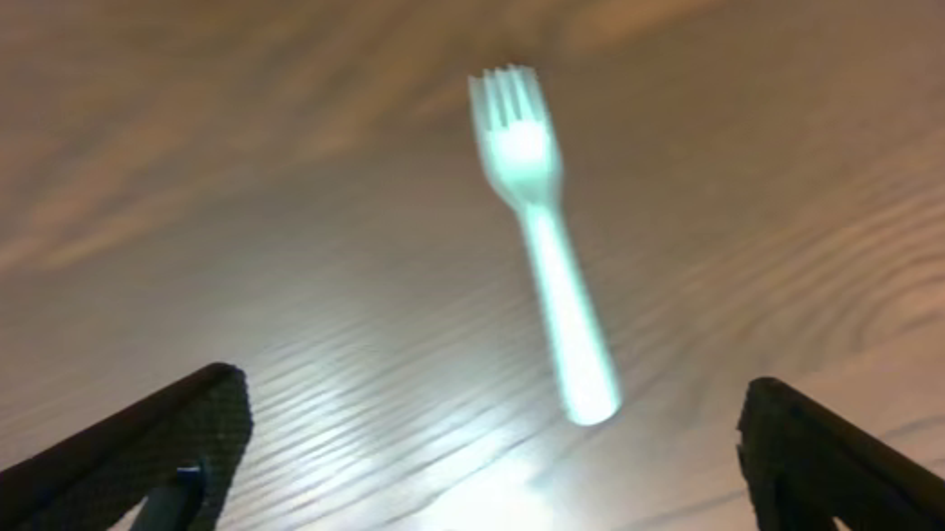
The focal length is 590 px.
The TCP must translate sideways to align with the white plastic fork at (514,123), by 9 millimeters right.
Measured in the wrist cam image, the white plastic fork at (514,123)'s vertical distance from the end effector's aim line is 1 millimeter up.
